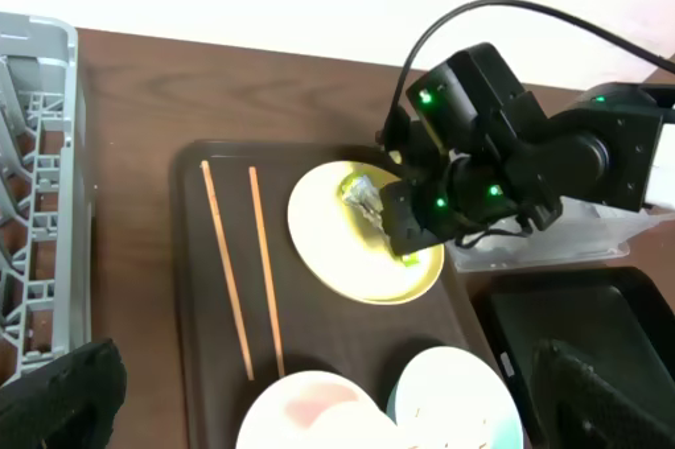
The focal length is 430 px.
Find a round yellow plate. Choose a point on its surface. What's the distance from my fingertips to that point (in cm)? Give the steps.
Where the fingertips would meet: at (319, 364), depth ~ 9.5 cm
Round yellow plate: at (342, 248), depth ~ 46.7 cm
Forward = object depth - fingertip depth = 46.7 - 9.5 = 37.2 cm
Right of the fingertips ~ 2.1 cm
Down from the fingertips ~ 0.6 cm
Total distance = sqrt(forward**2 + right**2 + down**2) = sqrt(37.2**2 + 2.1**2 + 0.6**2) = 37.3 cm
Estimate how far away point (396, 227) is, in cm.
39.3
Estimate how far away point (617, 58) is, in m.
0.83
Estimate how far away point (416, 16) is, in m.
0.65
